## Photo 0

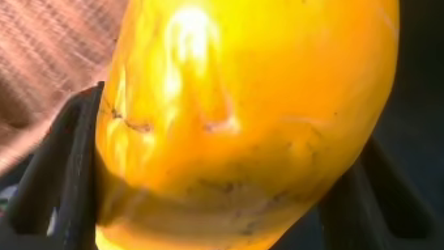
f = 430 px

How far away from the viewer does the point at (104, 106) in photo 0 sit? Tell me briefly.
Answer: Somewhere near 0.099 meters.
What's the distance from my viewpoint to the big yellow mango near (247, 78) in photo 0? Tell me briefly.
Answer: About 0.078 meters from the camera.
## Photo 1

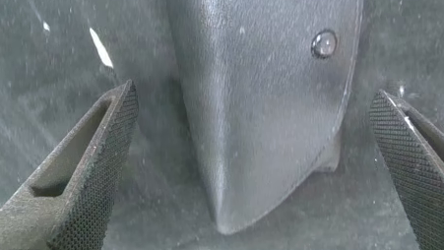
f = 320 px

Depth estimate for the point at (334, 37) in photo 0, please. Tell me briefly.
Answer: About 0.080 meters.
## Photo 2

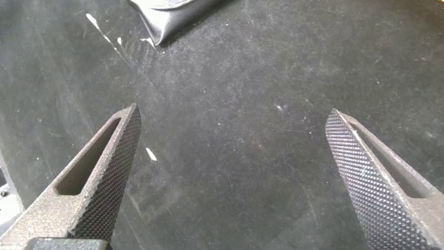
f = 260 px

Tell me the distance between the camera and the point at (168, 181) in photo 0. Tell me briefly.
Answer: Depth: 0.090 meters.
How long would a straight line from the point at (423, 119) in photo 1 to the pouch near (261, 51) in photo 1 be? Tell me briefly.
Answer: I get 0.058 meters.
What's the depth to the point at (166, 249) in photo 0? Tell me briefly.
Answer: About 0.112 meters from the camera.
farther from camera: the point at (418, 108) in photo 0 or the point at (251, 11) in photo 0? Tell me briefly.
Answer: I think the point at (418, 108) in photo 0.
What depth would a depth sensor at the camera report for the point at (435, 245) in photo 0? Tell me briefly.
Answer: The point at (435, 245) in photo 0 sits about 0.089 meters away.
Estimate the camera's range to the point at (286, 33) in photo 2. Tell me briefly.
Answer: Depth: 0.240 meters.
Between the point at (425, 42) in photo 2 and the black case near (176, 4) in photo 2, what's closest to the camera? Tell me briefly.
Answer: The point at (425, 42) in photo 2.
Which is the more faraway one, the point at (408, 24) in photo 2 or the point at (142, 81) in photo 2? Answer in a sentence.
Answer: The point at (142, 81) in photo 2 is the more distant one.
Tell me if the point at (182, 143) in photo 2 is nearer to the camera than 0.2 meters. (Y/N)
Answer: N
